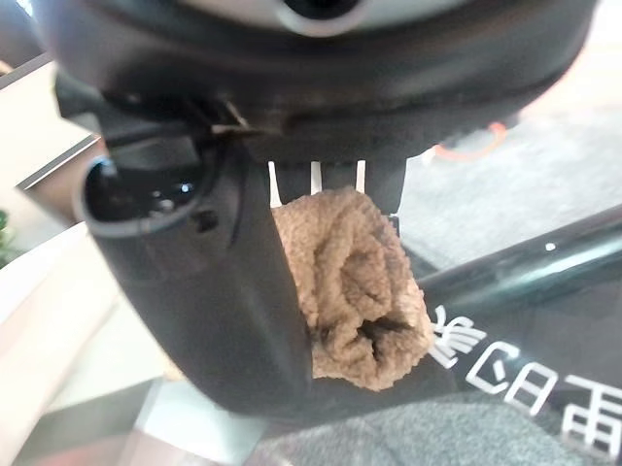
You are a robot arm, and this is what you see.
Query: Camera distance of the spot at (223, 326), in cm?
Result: 6.9
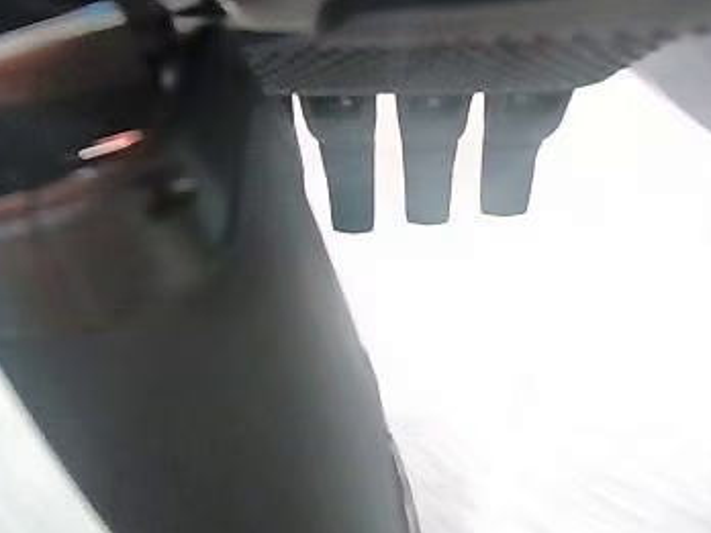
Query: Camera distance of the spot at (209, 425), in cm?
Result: 6.9
